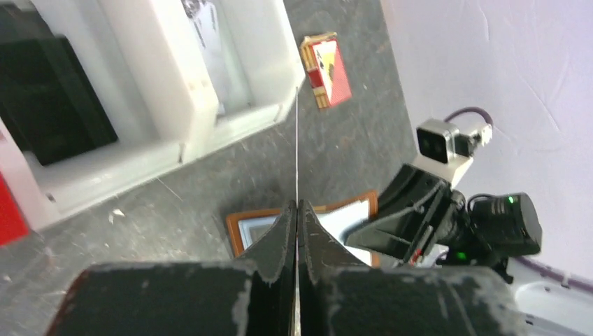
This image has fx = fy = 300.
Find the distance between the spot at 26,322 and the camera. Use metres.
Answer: It's about 0.205 metres away.
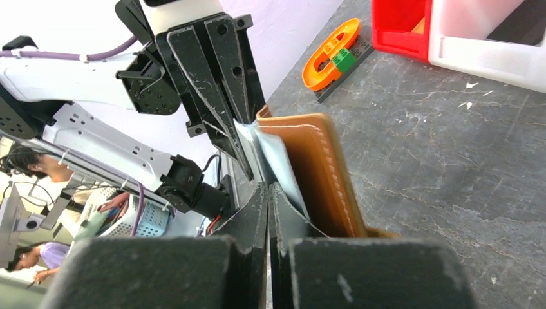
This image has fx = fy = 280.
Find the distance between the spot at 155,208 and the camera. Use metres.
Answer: It's about 0.881 metres away.
